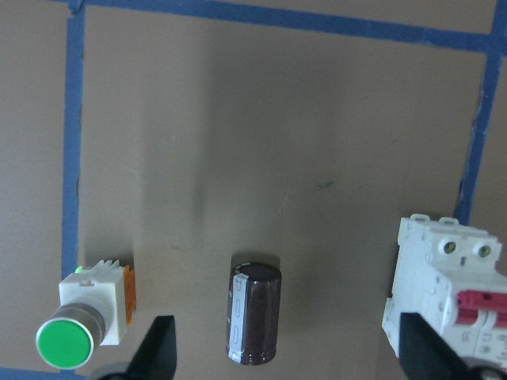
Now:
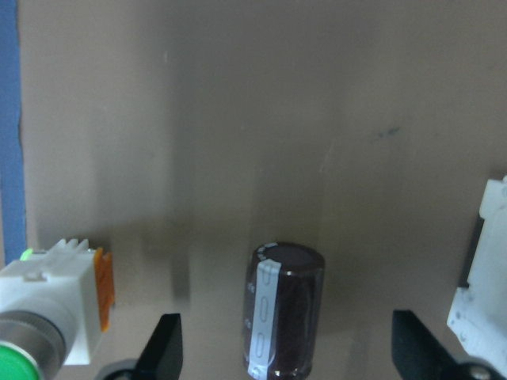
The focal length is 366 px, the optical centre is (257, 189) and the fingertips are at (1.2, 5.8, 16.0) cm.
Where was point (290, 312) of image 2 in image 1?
[255, 310]
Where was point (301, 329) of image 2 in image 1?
[264, 322]
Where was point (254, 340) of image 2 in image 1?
[232, 331]
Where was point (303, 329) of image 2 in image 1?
[266, 323]
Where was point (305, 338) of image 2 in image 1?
[267, 329]
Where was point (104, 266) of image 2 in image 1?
[129, 279]
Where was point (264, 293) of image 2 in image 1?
[238, 296]
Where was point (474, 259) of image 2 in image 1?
[394, 275]
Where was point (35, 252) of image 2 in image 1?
[84, 268]
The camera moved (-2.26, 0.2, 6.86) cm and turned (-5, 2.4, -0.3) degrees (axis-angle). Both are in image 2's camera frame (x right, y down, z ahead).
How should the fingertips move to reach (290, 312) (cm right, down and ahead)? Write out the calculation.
In image 1: (255, 310)
Lens distortion: small
Corrected for the turn = (255, 310) rotated by (5, -2.4, 0.3) degrees = (239, 276)
Disparity in x = 239 − 290 = -51 px
Pixels from centre = 239 − 257 = -18 px
Depth = (focal length × move right − pixels from centre × move ahead) ÷ disparity = (366 × (-2.26) − (-18) × 6.86) ÷ (-51) = (-827.16 − (-123.48)) ÷ (-51) = -703.68 ÷ (-51) = 13.8 cm
Right of the camera = (x − centre x) × depth ÷ focal length = (290 − 257) × 13.8 ÷ 366 = 1.2 cm
Down from the camera = (y − centre y) × depth ÷ focal length = (312 − 189) × 13.8 ÷ 366 = 4.6 cm
Offset = (right, down, depth) − fingertips = (1.2, 4.6, 13.8) − (1.2, 5.8, 16.0) = (0.0, -1.2, -2.2) cm
Would the fingertips close on that exact spot? maybe
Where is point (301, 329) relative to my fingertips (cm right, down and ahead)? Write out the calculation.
In image 1: (264, 322)
Lens distortion: small
Corrected for the turn = (264, 322) rotated by (5, -2.4, 0.3) degrees = (248, 287)
Disparity in x = 248 − 301 = -53 px
Pixels from centre = 248 − 257 = -9 px
Depth = (focal length × move right − pixels from centre × move ahead) ÷ disparity = (366 × (-2.26) − (-9) × 6.86) ÷ (-53) = (-827.16 − (-61.74)) ÷ (-53) = -765.42 ÷ (-53) = 14.4 cm
Right of the camera = (x − centre x) × depth ÷ focal length = (301 − 257) × 14.4 ÷ 366 = 1.7 cm
Down from the camera = (y − centre y) × depth ÷ focal length = (329 − 189) × 14.4 ÷ 366 = 5.5 cm
Offset = (right, down, depth) − fingertips = (1.7, 5.5, 14.4) − (1.2, 5.8, 16.0) = (0.5, -0.3, -1.6) cm
Would the fingertips close on that exact spot? yes
